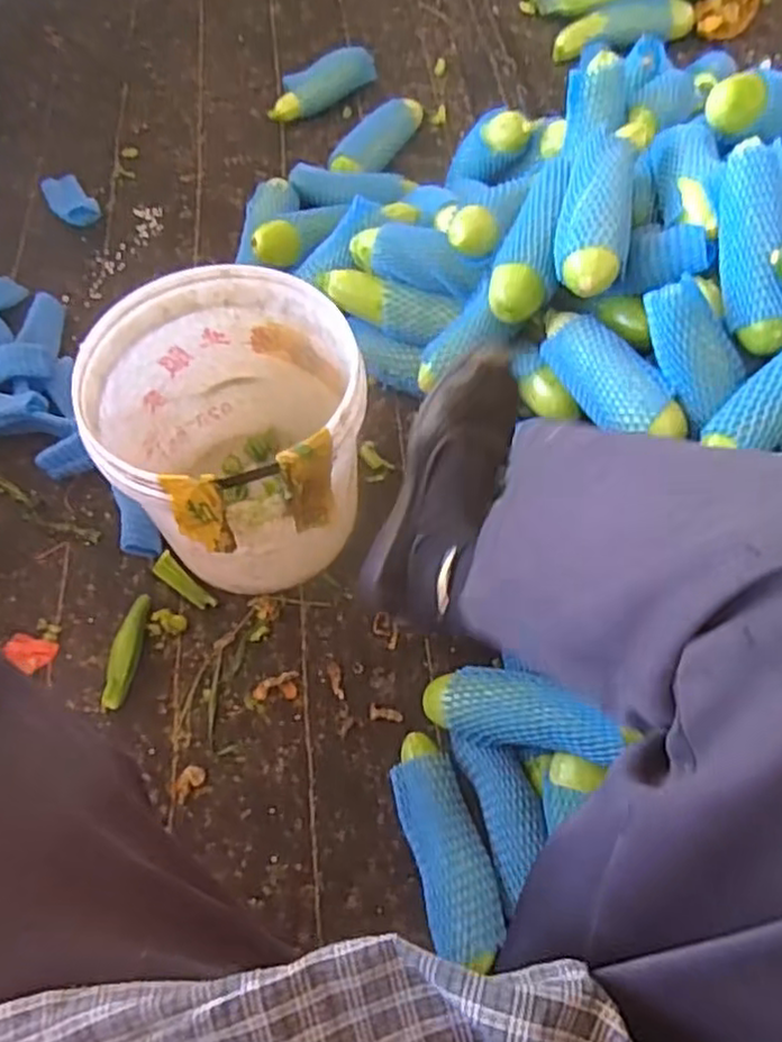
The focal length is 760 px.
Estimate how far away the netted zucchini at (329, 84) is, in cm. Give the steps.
Endpoints: (267, 115), (373, 58)
Real size ~ 20.2 cm
Apparent size = sqrt((373 - 267)**2 + (115 - 58)**2) = 120 px
Distance = focal length * real size / apparent size = 760 * 20.2 / 120 = 127.9 cm
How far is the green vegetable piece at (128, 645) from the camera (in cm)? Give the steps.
Endpoints: (142, 595), (108, 711)
Real size ~ 12.8 cm
Apparent size = sqrt((142 - 108)**2 + (711 - 595)**2) = 121 px
Distance = focal length * real size / apparent size = 760 * 12.8 / 121 = 80.4 cm
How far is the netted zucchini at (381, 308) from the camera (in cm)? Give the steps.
Endpoints: (318, 283), (448, 324)
Real size ~ 16.6 cm
Apparent size = sqrt((448 - 318)**2 + (324 - 283)**2) = 136 px
Distance = focal length * real size / apparent size = 760 * 16.6 / 136 = 92.8 cm
